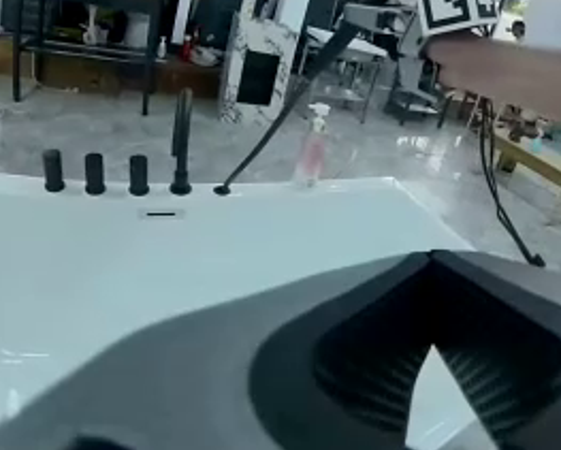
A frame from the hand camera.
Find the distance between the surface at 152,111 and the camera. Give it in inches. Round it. 98 inches.
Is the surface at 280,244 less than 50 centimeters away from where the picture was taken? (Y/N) N.
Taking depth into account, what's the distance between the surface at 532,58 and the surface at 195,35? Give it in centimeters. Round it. 308 centimeters.
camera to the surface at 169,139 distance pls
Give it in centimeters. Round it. 223 centimeters.
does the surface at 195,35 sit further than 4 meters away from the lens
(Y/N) N.
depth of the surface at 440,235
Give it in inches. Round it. 36 inches.
